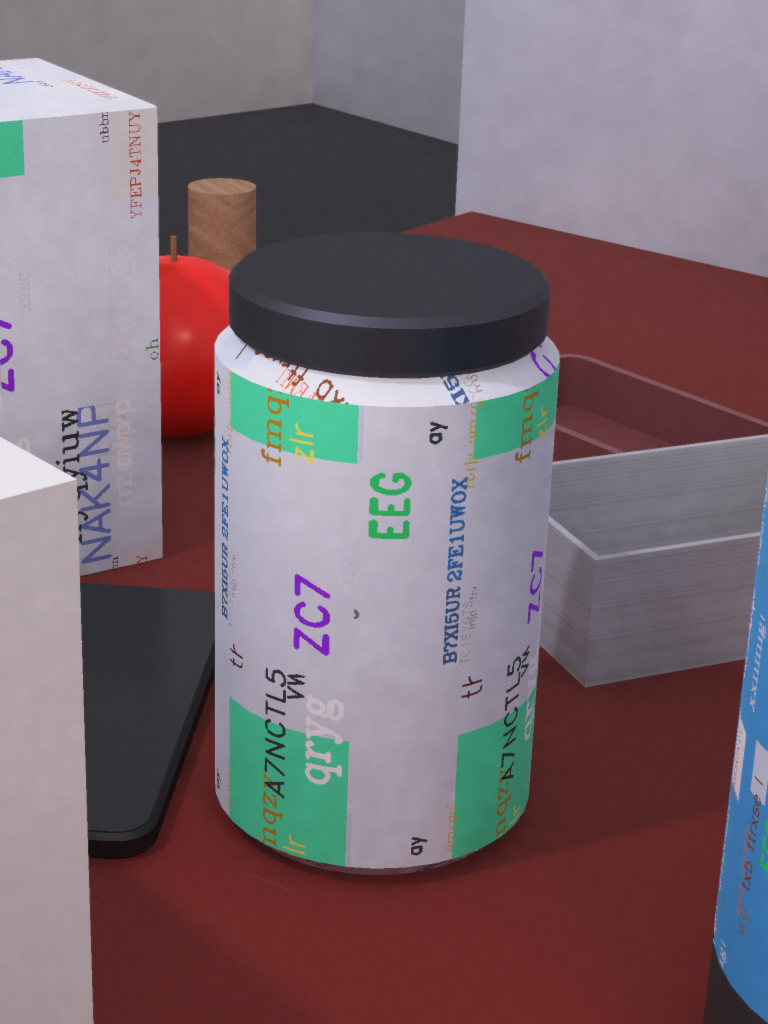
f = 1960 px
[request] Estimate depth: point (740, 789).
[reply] Somewhere near 15.8 inches.
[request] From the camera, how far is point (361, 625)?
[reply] It's roughly 19.0 inches from the lens.
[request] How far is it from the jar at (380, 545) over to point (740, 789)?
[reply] Around 4.5 inches, point to point.
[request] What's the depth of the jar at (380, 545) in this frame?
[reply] Its depth is about 18.6 inches.
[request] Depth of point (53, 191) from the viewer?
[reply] Approximately 24.5 inches.
